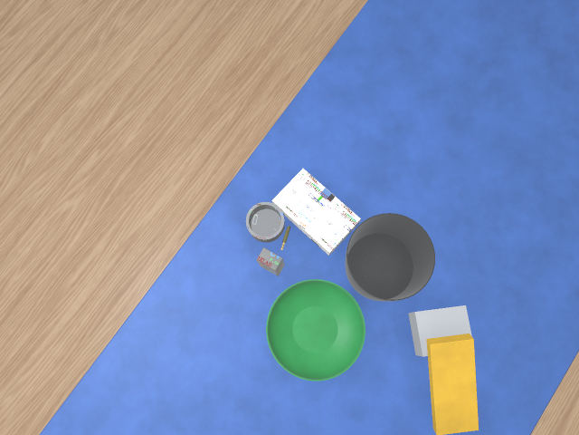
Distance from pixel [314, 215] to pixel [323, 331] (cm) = 19.0 cm
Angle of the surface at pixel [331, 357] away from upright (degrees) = 66 deg
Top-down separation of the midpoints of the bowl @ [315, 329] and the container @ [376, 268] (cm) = 14.9 cm
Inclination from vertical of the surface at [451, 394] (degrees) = 65 deg
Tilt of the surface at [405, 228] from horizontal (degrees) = 87 deg
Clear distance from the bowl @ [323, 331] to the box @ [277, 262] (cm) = 2.8 cm
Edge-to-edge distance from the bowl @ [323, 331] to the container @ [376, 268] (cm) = 1.2 cm
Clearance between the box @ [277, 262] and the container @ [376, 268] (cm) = 9.6 cm
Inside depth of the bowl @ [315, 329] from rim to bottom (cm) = 3.7 cm
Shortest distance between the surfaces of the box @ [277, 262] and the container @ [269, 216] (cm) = 2.1 cm
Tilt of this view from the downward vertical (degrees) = 13 deg
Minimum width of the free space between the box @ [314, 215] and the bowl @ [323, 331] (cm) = 4.6 cm
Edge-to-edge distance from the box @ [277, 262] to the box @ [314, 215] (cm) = 6.2 cm
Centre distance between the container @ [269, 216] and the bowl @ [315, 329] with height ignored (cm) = 19.4 cm
